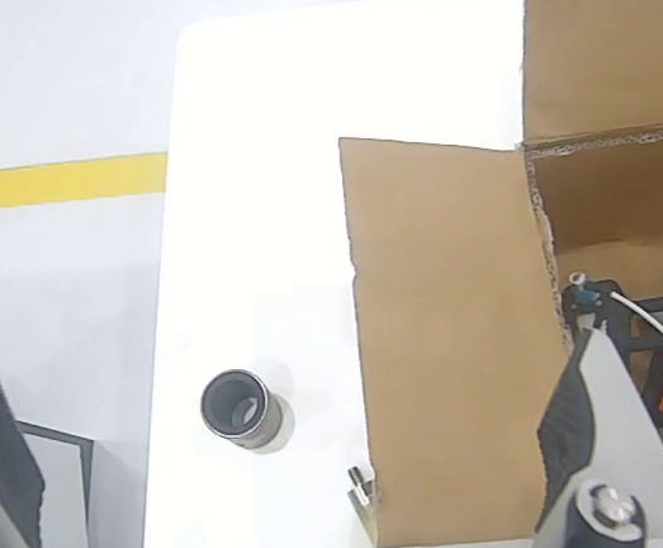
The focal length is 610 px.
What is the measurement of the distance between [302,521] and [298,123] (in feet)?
1.215

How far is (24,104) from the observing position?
1.403 metres

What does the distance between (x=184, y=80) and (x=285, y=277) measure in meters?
0.251

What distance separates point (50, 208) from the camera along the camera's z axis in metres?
1.290

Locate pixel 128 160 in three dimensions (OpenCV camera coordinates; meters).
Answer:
(-0.448, -0.251, 1.325)

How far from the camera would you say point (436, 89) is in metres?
0.610

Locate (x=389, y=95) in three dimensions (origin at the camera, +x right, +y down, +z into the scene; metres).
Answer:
(0.057, -0.175, 0.611)

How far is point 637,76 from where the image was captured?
379mm

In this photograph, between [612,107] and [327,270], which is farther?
[327,270]

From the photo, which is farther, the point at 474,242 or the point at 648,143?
the point at 648,143

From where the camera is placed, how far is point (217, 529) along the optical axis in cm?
47.0

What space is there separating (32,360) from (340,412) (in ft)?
2.954

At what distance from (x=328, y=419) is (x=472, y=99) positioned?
33.6cm

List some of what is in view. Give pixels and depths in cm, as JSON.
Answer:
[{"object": "dark cylindrical cup", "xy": [238, 406], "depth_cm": 43.7}]

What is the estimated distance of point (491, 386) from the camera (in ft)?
1.065

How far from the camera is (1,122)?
1.389m

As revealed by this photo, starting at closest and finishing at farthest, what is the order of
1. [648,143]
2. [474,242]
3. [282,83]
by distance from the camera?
[474,242] < [648,143] < [282,83]

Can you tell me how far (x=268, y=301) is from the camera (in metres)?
0.540
